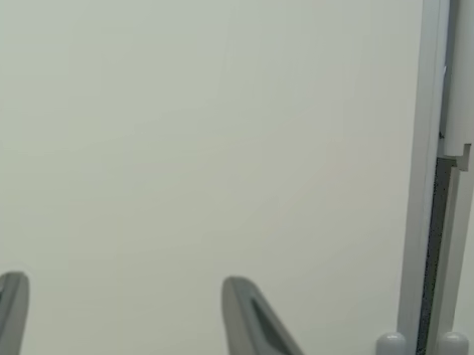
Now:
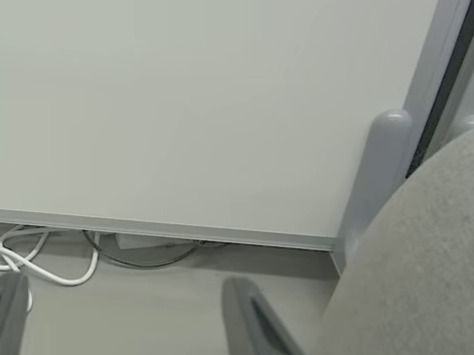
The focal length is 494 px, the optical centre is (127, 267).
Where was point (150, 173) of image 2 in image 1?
out of view
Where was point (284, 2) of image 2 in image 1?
[297, 274]
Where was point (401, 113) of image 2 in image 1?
[396, 334]
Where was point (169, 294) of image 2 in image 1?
out of view
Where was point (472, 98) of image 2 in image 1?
[445, 320]
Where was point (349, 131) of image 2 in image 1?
[361, 349]
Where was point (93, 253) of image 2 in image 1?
out of view
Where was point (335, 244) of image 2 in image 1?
out of view
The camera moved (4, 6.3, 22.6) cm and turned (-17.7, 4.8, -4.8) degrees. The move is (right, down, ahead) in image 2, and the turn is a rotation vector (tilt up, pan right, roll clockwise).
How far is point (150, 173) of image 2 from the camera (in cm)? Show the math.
In image 1: out of view, so can't triangulate
Depth ≈ 58.4 cm
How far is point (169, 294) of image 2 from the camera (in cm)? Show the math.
In image 1: out of view, so can't triangulate
Depth ≈ 64.0 cm
